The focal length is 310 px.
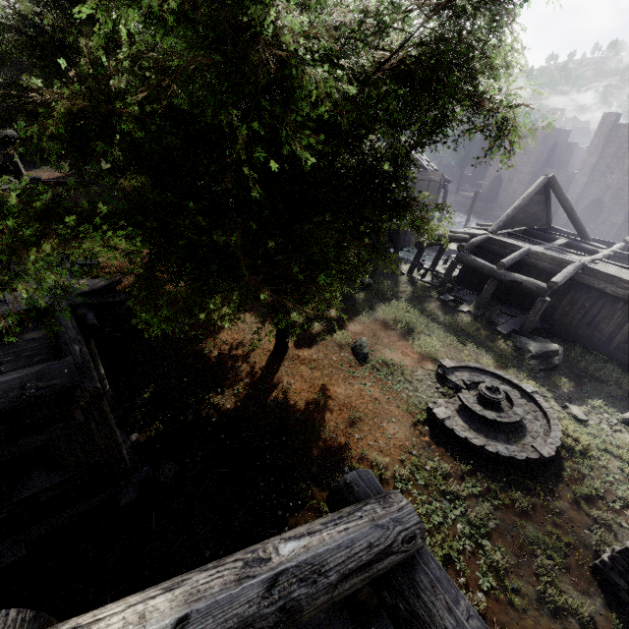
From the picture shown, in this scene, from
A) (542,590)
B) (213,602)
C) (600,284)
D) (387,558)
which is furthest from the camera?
(600,284)

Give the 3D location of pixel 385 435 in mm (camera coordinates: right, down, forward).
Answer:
(2053, 3498, 9062)

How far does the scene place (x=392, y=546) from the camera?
6.60ft

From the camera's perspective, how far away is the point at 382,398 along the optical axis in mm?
10312

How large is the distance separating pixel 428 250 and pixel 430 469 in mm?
25016

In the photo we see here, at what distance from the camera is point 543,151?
39.4 m

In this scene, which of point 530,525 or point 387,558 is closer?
point 387,558

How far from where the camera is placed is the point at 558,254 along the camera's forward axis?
15.3 metres

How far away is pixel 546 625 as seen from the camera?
19.4 feet

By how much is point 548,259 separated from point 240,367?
15.3 metres

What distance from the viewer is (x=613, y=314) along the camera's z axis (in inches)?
541

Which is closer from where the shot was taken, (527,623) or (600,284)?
(527,623)

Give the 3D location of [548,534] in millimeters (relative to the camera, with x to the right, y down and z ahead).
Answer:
(5479, 5135, 7352)

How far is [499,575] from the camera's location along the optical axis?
6469 millimetres

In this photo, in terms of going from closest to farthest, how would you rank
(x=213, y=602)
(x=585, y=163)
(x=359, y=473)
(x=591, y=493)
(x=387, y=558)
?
(x=213, y=602) → (x=387, y=558) → (x=359, y=473) → (x=591, y=493) → (x=585, y=163)

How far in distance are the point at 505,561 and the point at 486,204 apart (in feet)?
154

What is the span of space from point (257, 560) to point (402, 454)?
25.7 ft

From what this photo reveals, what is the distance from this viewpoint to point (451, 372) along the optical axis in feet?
37.9

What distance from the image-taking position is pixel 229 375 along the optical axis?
10.3m

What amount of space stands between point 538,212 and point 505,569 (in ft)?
68.8

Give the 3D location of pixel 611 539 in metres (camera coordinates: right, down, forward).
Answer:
(6.95, 5.25, 7.36)

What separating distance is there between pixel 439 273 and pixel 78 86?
19065 mm

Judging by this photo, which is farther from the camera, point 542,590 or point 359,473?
point 542,590
